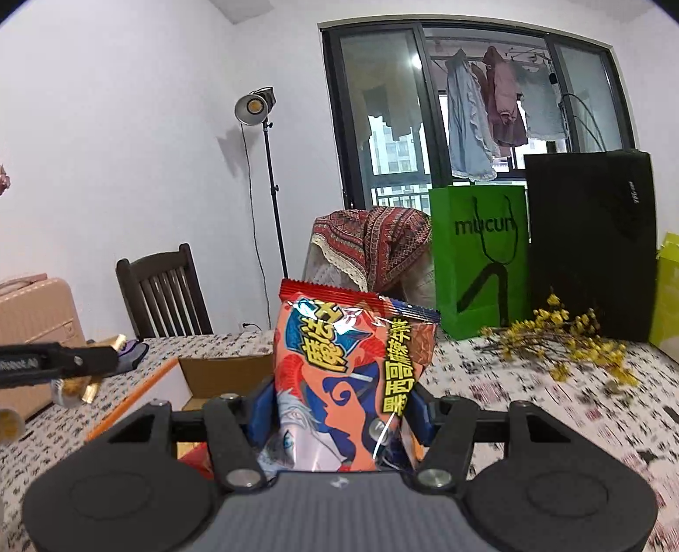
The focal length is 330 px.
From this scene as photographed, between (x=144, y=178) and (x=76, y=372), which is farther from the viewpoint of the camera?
(x=144, y=178)

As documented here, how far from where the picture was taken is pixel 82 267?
0.71 meters

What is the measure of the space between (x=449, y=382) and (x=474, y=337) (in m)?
0.17

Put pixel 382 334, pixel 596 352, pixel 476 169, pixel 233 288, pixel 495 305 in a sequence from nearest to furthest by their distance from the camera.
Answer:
pixel 382 334, pixel 596 352, pixel 495 305, pixel 233 288, pixel 476 169

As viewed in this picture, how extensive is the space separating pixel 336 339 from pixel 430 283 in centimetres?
115.9

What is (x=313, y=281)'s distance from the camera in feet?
4.07

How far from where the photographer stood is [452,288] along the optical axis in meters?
0.54

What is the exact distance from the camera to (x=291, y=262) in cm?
187.7

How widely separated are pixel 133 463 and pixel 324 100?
2122 mm

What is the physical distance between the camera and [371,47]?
1.81 m

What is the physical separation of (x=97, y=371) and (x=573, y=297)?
636mm

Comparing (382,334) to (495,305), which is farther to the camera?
(495,305)

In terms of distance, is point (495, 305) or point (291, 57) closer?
point (495, 305)

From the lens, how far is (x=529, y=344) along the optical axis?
445 millimetres

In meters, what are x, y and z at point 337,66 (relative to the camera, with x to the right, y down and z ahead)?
(-0.014, -1.394, 1.831)

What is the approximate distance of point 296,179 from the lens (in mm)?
1842

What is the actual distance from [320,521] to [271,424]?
0.07 m

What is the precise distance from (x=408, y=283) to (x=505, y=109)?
201.4 cm

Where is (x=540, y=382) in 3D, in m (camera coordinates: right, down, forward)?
(0.274, 0.138, 0.362)

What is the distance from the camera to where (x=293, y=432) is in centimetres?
9.7

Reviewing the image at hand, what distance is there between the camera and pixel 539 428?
7.0 centimetres

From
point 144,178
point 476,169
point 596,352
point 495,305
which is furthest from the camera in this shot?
point 476,169

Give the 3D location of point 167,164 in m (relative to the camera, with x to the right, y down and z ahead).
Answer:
(-0.714, -0.481, 1.172)
